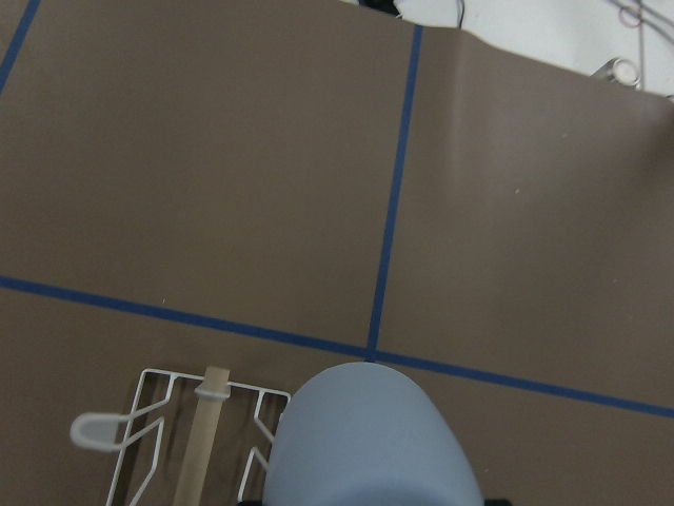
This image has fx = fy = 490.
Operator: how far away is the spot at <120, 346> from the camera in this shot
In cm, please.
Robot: 43.9 cm from the camera.
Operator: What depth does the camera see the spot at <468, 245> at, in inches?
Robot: Looks like 20.8 in.
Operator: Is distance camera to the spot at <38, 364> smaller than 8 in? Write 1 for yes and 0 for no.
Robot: 0
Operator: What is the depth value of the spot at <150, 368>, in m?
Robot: About 0.439 m from the camera.
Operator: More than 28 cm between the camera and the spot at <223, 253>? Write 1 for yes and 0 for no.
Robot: 1
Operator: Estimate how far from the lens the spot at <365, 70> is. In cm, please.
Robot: 55.2 cm.
